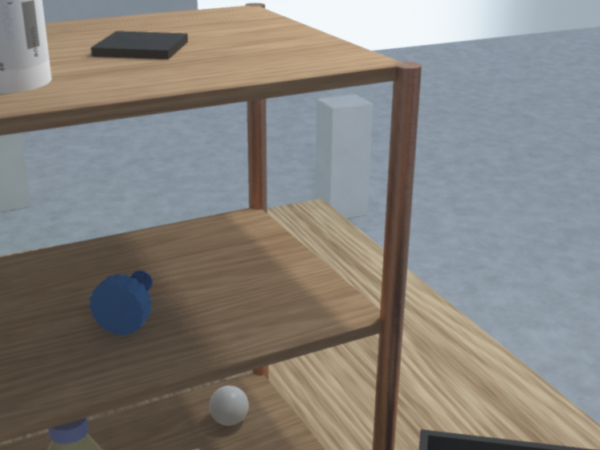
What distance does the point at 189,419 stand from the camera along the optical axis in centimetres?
92.7

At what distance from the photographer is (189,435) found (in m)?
0.900

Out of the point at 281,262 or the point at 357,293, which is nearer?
the point at 357,293

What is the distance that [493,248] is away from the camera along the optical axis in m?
2.878

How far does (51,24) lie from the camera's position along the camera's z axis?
2.413ft

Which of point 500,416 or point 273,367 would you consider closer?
point 500,416

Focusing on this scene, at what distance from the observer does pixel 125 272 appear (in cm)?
77.9

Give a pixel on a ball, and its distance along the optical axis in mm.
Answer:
(229, 405), 893 mm

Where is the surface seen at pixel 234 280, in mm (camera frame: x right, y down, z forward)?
(-60, 50, 767)

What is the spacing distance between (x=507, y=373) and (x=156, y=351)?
1.734 ft

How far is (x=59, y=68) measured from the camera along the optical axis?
0.598 meters

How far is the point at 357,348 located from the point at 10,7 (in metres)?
0.678

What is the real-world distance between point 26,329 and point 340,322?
0.853 feet

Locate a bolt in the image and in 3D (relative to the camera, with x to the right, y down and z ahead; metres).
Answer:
(122, 302), at (-0.141, 0.062, 0.666)

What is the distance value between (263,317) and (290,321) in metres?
0.023

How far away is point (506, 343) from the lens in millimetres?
2339

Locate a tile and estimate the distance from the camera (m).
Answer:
(140, 45), 0.634 m

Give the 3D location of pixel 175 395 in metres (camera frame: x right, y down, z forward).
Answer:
(-0.144, 0.197, 0.965)

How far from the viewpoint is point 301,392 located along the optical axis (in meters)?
0.990
